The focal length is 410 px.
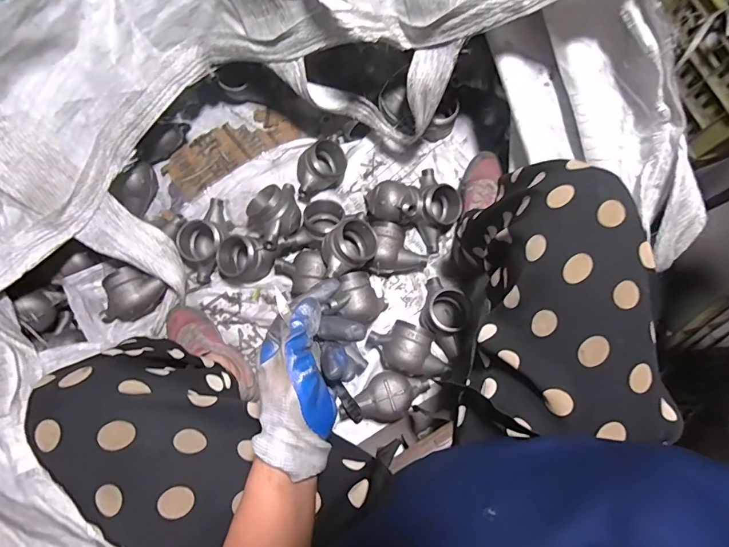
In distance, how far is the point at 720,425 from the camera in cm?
56.5

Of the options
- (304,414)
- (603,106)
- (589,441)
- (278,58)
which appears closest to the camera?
(589,441)

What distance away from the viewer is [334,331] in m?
0.379

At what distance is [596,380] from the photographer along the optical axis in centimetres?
36.6

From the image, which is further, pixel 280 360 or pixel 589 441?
pixel 280 360

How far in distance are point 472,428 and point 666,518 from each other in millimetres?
249

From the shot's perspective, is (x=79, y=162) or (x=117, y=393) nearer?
(x=117, y=393)

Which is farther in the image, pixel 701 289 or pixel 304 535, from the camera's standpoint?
pixel 701 289

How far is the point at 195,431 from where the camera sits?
376 millimetres

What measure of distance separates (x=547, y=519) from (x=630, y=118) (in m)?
0.675

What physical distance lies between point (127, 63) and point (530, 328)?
29.64 inches

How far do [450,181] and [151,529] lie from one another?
0.768 metres

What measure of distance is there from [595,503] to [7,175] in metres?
0.838

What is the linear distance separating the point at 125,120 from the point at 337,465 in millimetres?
684

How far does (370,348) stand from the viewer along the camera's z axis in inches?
30.78

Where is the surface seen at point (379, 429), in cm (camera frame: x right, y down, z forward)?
(2.8, 28.5, 74.8)

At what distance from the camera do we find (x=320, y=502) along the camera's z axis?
389 mm

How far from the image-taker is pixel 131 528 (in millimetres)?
342

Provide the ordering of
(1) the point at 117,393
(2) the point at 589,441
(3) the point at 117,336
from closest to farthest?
(2) the point at 589,441 < (1) the point at 117,393 < (3) the point at 117,336

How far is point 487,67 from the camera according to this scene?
0.748 metres

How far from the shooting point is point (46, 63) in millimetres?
640

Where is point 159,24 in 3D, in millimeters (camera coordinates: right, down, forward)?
(-350, -425, 701)

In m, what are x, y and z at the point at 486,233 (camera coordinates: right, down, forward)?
(0.172, -0.057, 0.580)
